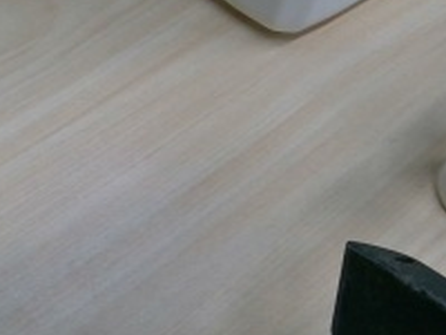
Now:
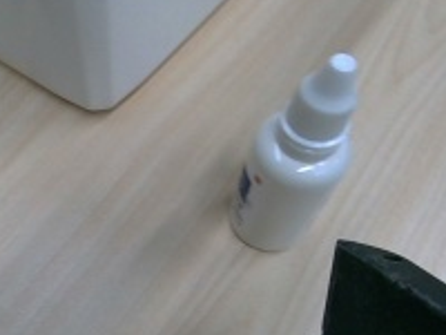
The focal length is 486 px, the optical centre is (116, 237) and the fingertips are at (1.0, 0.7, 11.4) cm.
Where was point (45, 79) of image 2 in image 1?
out of view
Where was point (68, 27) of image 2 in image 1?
out of view
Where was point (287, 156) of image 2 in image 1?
out of view
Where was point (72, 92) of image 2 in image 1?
[255, 5]
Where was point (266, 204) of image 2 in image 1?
out of view
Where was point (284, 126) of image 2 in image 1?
out of view
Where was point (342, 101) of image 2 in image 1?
out of view
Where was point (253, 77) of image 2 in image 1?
out of view
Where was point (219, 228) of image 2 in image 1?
[421, 195]
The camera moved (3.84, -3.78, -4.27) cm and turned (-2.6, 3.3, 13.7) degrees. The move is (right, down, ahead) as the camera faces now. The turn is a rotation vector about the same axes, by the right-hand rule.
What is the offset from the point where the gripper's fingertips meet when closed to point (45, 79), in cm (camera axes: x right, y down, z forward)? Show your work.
Match in image 1: out of view, so can't triangulate
Estimated depth ≈ 21.7 cm
Right of the camera = (x - centre x) * depth / focal length = (45 - 116) * 21.7 / 486 = -3.2 cm
Down from the camera = (y - centre y) * depth / focal length = (79 - 237) * 21.7 / 486 = -7.1 cm
Offset = (right, down, depth) - fingertips = (-3.2, -7.1, 21.7) - (1.0, 0.7, 11.4) = (-4.2, -7.8, 10.3) cm
Would closing now pinch that exact spot? no
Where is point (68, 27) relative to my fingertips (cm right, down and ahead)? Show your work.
Match in image 1: out of view, so can't triangulate
Estimated depth ≈ 17.8 cm
Right of the camera = (x - centre x) * depth / focal length = (68 - 116) * 17.8 / 486 = -1.8 cm
Down from the camera = (y - centre y) * depth / focal length = (27 - 237) * 17.8 / 486 = -7.7 cm
Offset = (right, down, depth) - fingertips = (-1.8, -7.7, 17.8) - (1.0, 0.7, 11.4) = (-2.8, -8.4, 6.4) cm
Would closing now pinch that exact spot? no
